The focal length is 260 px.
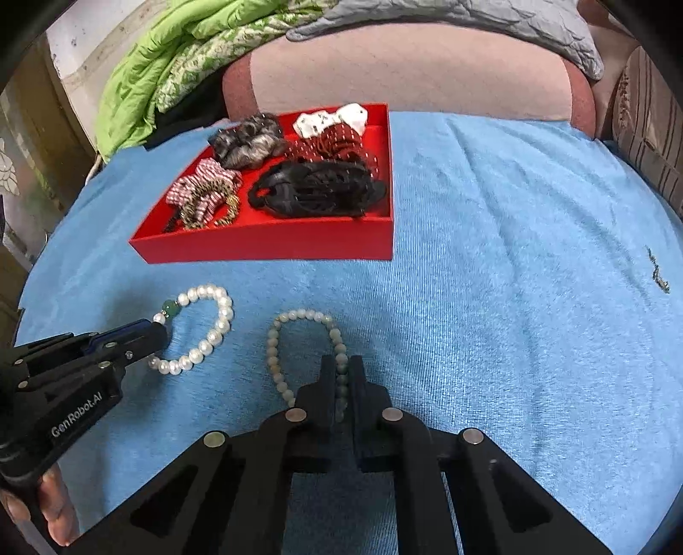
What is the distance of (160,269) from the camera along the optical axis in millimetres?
205

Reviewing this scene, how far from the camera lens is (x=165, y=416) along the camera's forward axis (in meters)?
0.127

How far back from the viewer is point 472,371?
12.0 centimetres

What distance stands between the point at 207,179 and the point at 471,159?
0.276 meters

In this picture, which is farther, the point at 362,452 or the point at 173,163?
the point at 173,163

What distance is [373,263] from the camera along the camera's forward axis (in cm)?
17.0

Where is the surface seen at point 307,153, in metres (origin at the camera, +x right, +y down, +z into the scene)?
(-0.026, -0.126, 0.208)

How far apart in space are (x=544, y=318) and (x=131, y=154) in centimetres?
78.8

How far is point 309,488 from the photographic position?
10.1 centimetres

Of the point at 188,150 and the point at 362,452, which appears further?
the point at 188,150

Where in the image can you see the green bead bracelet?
[273,354]

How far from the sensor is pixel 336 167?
0.519 feet

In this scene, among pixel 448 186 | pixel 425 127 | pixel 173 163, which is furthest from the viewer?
pixel 173 163

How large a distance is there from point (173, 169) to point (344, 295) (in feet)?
1.309

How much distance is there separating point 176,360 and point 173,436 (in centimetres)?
5.2

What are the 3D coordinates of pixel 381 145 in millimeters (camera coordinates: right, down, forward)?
(49, -164, 252)

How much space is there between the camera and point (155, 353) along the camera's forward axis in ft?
0.509

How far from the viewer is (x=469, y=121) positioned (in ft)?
0.959
